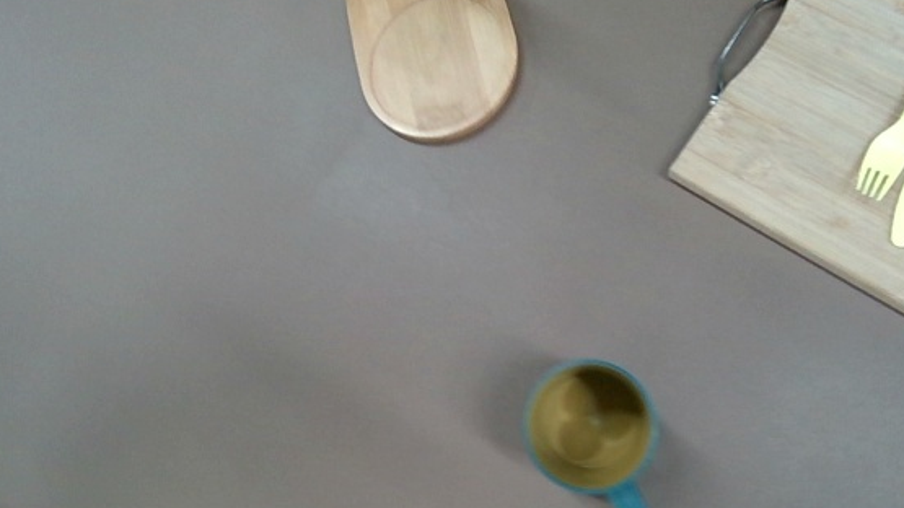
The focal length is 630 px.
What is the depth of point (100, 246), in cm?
60.4
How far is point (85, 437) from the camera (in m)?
0.588
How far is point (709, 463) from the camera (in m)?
0.462
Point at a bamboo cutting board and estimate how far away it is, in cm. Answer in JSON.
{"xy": [802, 129], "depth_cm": 45.4}
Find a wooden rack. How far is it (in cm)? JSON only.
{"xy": [434, 48], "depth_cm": 53.3}
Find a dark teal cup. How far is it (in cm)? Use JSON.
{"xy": [593, 424], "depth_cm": 47.2}
